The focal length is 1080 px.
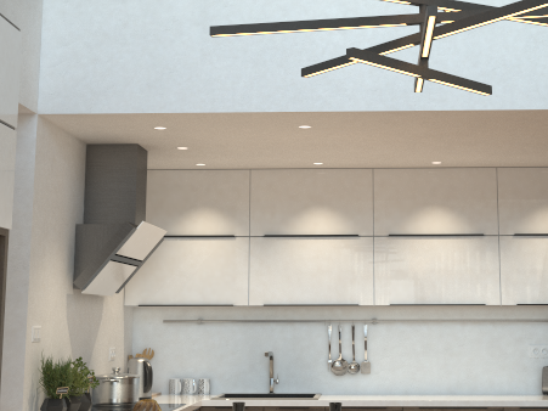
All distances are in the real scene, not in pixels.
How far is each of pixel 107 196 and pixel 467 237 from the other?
2500 mm

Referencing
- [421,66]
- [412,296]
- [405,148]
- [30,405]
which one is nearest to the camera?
[421,66]

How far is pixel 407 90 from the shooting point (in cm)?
544

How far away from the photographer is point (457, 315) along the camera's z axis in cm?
766

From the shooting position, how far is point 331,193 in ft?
24.7

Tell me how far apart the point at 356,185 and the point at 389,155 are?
644mm

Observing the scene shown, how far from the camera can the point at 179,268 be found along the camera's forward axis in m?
7.56

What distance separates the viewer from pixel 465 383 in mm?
7611

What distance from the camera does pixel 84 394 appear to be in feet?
19.7

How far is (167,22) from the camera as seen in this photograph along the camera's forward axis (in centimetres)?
560

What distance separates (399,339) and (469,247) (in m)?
0.85

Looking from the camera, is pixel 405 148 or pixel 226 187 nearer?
pixel 405 148

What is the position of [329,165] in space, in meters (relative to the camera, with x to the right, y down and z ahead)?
(0.39, -0.27, 7.42)

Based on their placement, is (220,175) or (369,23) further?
(220,175)

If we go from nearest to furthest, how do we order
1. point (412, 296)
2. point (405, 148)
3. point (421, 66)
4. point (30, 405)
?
point (421, 66)
point (30, 405)
point (405, 148)
point (412, 296)

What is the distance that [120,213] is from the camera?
6.49 m

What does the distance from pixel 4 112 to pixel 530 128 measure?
3.04 meters

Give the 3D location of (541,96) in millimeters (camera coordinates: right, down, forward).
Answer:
(1354, -548, 5371)

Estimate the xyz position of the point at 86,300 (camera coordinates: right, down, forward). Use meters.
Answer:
(-1.12, 0.57, 6.61)

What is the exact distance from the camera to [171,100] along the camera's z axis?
555cm

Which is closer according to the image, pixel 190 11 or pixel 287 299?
pixel 190 11

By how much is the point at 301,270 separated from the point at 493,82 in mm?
2511

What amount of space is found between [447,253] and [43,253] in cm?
291
